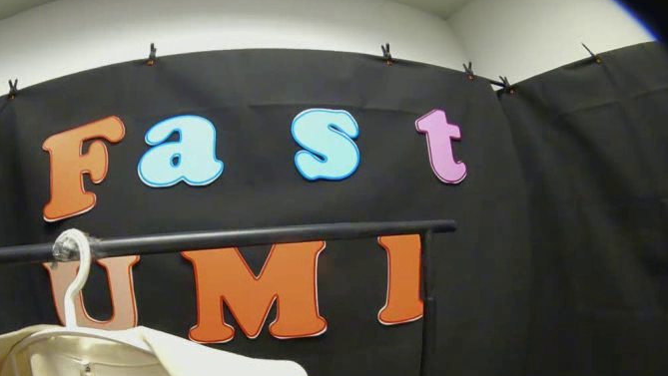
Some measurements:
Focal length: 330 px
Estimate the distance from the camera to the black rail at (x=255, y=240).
~296 mm.
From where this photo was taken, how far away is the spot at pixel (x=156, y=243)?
~248 mm.
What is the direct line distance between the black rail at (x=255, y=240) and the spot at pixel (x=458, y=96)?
~1181 mm.
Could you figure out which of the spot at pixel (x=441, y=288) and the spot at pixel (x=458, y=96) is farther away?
The spot at pixel (x=458, y=96).
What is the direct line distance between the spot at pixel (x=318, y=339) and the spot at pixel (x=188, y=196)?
~564 mm.
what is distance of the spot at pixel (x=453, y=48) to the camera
~1744 mm.
